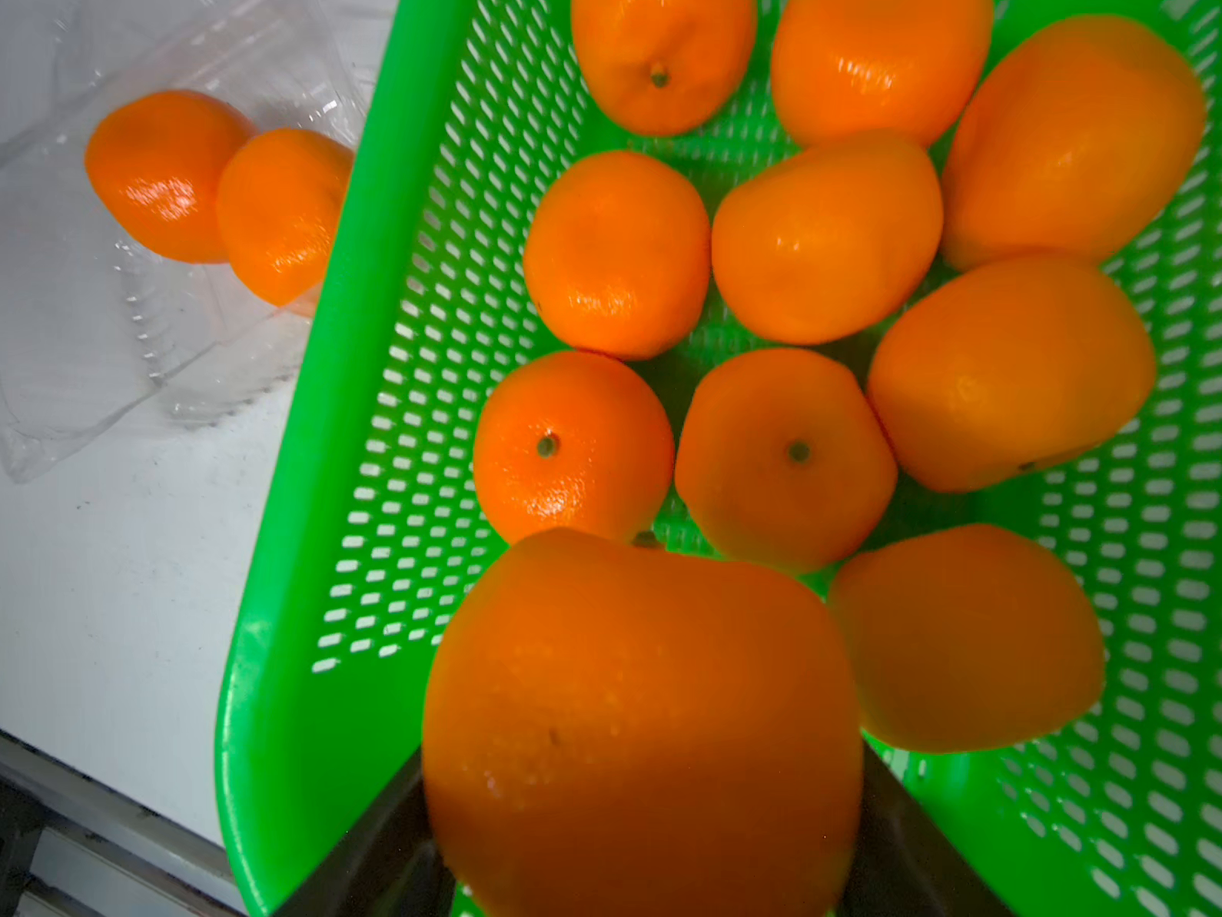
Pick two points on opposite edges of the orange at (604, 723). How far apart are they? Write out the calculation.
Physical size ≈ 6.2 cm
Opposite edges: (423, 723), (858, 723)
Size in the image = 858 - 423 = 435 px
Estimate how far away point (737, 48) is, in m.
0.200
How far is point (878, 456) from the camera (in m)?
0.164
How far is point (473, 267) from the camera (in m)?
0.192
